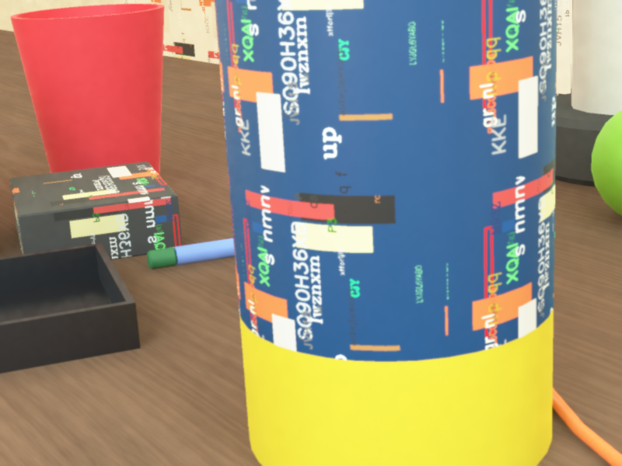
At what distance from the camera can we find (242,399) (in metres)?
0.335

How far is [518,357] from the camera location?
27.0 cm

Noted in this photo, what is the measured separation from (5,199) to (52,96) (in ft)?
0.260

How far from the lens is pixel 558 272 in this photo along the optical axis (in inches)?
17.03

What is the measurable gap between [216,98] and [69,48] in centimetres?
36.3

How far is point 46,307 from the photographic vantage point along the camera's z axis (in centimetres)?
41.8

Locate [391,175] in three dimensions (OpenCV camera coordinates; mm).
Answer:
(19, -13, 245)

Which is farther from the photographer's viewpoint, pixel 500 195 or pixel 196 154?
pixel 196 154

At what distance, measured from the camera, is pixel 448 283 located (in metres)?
0.254

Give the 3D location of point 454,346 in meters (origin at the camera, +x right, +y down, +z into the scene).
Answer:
(0.035, 0.028, 0.259)

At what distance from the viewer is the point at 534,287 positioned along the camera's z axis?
270 mm

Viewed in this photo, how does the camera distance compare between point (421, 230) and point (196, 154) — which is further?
point (196, 154)

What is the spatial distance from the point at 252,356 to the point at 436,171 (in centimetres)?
7.7

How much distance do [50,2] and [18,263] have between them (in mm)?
3839

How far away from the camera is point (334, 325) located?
260mm

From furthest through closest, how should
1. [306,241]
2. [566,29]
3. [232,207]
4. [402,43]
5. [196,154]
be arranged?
[566,29]
[196,154]
[232,207]
[306,241]
[402,43]

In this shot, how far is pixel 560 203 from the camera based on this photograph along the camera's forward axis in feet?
1.742
